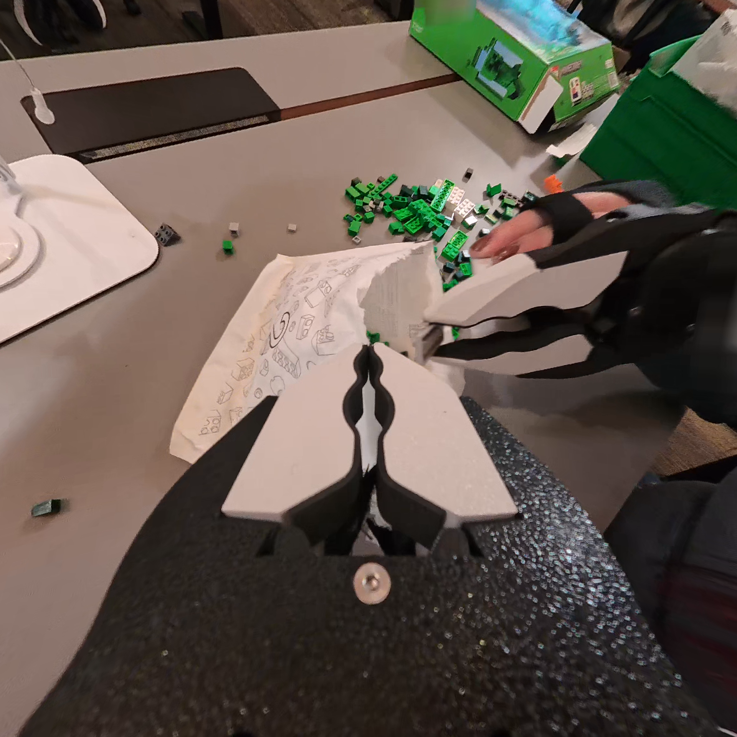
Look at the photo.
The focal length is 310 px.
Prompt: What's the depth to the point at [375, 177]?
A) 820 mm
B) 396 mm
Response: B

Prompt: What's the depth to the point at [67, 224]?
A) 280 mm
B) 168 mm
C) 468 mm
Response: A

Prompt: What's the depth to the point at [46, 91]?
A) 338 mm
B) 225 mm
C) 757 mm
D) 506 mm
Response: A

Prompt: What's the depth to the point at [572, 140]?
A) 1950 mm
B) 519 mm
C) 1006 mm
D) 268 mm
Response: B

Prompt: What's the depth to the point at [380, 310]?
A) 156 mm
B) 304 mm
Response: A

Prompt: What's the depth to the point at [95, 104]?
A) 345 mm
B) 492 mm
Response: A

Prompt: At what distance from the camera does the point at [494, 124] appear?
A) 238 mm
B) 53 mm
C) 502 mm
D) 113 mm
Response: C

Prompt: Estimate the distance that separates the point at [67, 224] and the point at [95, 104].
A) 179 mm
B) 107 mm
C) 298 mm
Response: A

